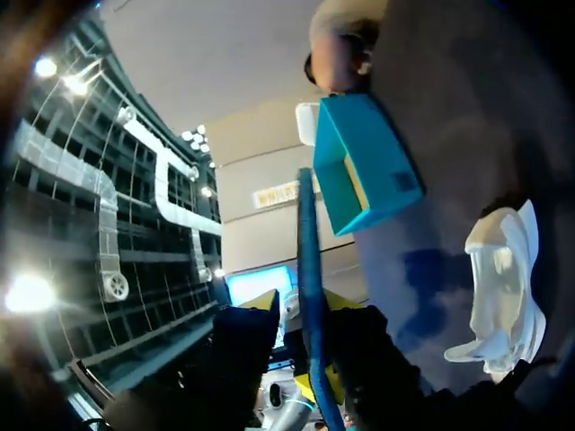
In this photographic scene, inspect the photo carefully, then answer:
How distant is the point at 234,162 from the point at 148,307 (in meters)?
4.789

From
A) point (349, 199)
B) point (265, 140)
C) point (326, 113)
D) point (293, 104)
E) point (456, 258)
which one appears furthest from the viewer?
point (265, 140)

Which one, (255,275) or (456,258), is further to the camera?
(255,275)

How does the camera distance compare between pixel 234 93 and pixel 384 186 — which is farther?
pixel 234 93

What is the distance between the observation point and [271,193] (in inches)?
89.72

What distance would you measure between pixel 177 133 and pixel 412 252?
1.931 metres

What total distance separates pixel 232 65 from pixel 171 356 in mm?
5879

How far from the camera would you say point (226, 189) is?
2305 millimetres

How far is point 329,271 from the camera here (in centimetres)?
193.4

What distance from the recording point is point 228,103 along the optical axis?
1.300m

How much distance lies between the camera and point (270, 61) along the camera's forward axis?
3.240 feet

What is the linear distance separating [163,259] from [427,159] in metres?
6.355

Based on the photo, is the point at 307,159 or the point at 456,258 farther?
the point at 307,159

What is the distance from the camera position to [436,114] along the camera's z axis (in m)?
0.227

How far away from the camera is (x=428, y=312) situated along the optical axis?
37.4 cm

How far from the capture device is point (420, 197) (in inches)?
13.47

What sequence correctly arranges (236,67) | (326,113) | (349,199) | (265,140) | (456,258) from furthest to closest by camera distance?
(265,140) → (236,67) → (349,199) → (326,113) → (456,258)

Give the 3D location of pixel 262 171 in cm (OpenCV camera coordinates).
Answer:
(-48.4, -62.9, 234.8)

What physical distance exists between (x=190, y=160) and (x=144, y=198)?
2584mm

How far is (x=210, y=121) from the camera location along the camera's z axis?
1431mm

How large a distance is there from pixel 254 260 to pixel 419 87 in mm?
1955

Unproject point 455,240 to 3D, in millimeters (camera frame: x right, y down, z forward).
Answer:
(291, 36, 265)

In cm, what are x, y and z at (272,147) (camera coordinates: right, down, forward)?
(-37.3, -98.4, 239.9)
